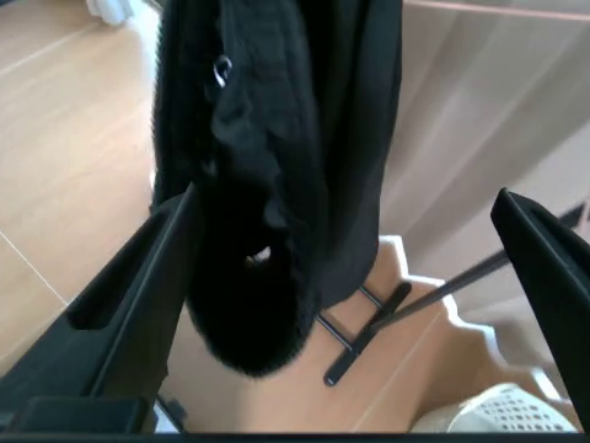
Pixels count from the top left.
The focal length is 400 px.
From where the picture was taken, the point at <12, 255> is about 119 centimeters away.
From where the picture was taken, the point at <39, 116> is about 137 centimeters away.
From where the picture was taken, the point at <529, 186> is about 73 centimeters away.
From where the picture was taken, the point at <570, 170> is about 64 centimeters away.
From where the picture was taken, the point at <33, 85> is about 141 centimeters away.
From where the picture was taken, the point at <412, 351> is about 121 centimeters away.
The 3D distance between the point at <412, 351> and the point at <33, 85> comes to 152 centimeters.
